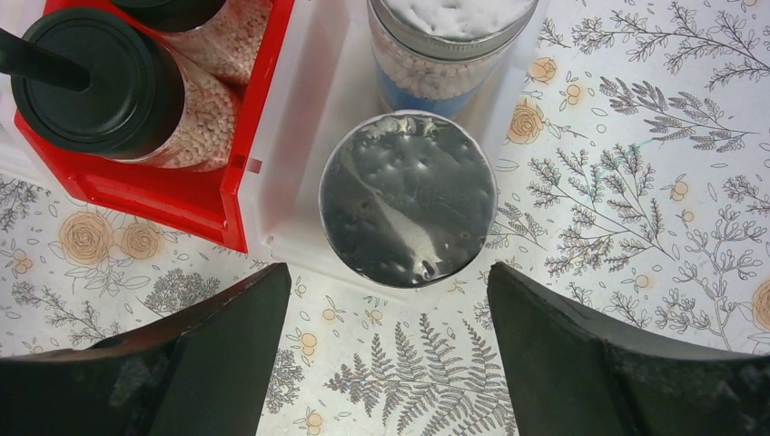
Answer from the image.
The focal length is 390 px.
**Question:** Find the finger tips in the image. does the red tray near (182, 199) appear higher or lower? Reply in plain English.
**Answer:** The red tray near (182, 199) is higher in the image.

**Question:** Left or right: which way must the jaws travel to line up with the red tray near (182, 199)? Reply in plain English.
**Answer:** Left.

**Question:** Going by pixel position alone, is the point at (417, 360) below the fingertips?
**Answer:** Yes.

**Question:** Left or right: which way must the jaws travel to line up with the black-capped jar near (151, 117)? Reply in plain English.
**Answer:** Left.

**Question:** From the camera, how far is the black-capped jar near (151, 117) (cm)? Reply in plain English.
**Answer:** It's roughly 17.0 cm from the lens.

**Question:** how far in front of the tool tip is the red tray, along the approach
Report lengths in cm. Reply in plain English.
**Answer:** Still 8.2 cm.

